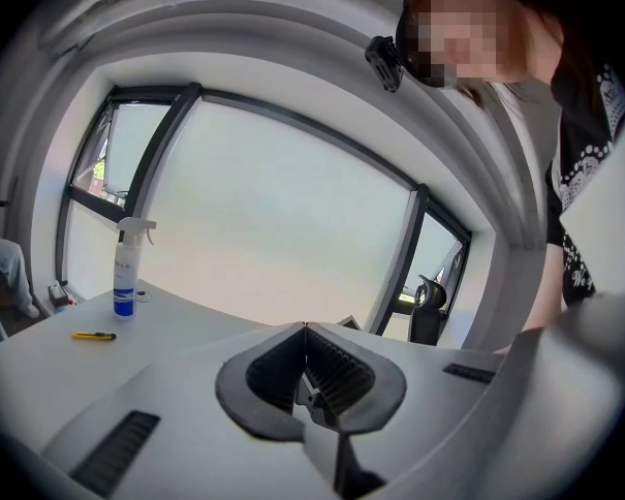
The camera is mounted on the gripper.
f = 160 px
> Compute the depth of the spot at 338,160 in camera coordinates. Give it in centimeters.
The depth is 84.8 centimeters.
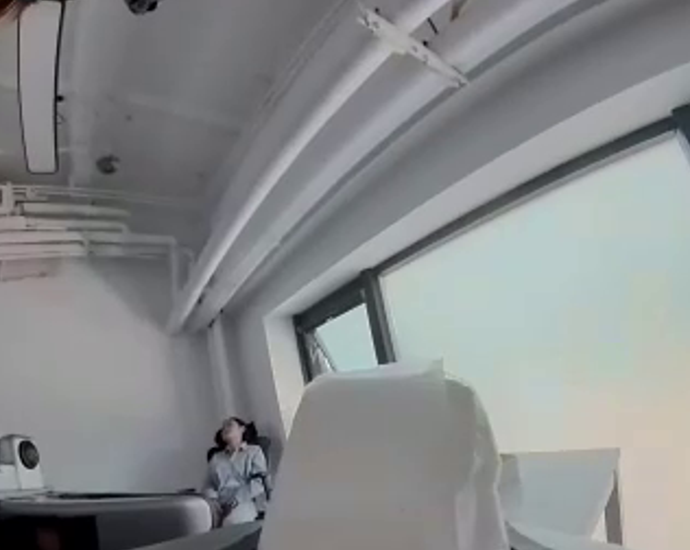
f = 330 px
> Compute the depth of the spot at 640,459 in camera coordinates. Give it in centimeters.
The depth is 78.8 centimeters.
